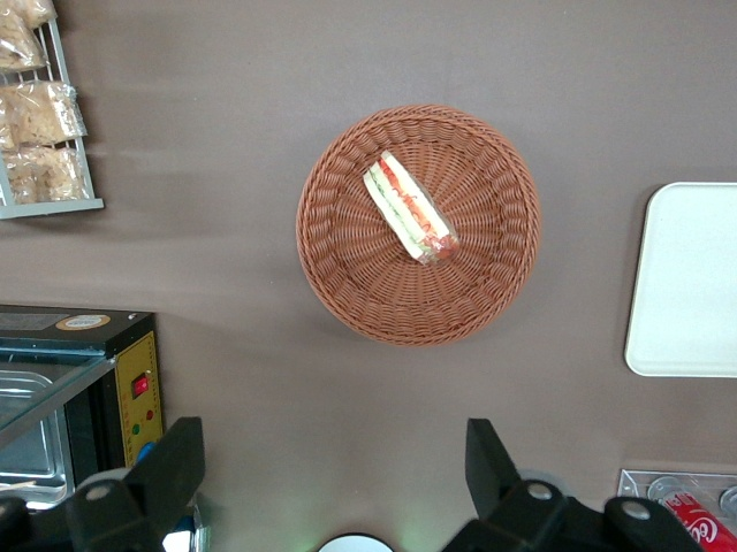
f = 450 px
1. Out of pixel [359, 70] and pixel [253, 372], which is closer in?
It's pixel [359, 70].
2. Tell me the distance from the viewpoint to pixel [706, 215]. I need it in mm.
Looks like 571 millimetres.
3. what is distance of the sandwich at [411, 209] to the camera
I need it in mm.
That's 491 millimetres.
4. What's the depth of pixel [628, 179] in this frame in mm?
Roughly 568 millimetres.
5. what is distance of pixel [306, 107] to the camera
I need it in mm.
Depth: 563 millimetres.
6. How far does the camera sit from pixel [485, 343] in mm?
Roughly 629 millimetres.
